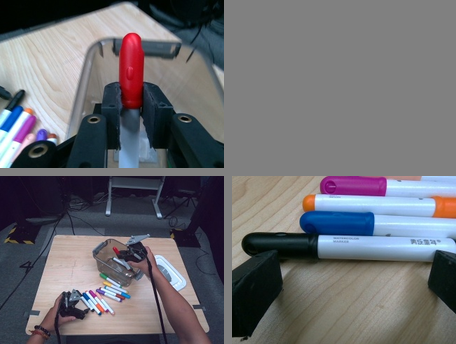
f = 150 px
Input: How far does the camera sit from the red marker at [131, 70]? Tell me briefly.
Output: Depth: 3.8 in.
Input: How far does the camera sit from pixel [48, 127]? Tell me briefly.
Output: Depth: 10.8 in.
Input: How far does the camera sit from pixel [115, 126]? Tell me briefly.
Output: Depth: 2.9 in.
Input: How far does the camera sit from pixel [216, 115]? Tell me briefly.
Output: Depth: 6.7 in.
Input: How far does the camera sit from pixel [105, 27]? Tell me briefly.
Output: Depth: 17.4 in.
